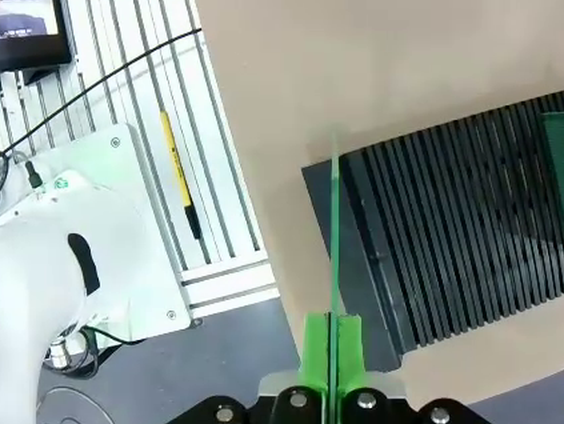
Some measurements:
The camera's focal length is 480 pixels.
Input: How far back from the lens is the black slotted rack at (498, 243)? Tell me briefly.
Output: 37.4 centimeters from the camera.
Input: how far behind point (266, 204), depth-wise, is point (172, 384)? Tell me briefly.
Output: Roughly 102.2 centimeters farther from the camera.
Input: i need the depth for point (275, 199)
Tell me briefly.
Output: About 39.9 centimeters.
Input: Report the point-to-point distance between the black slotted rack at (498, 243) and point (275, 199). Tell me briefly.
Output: My estimate is 19.2 centimeters.
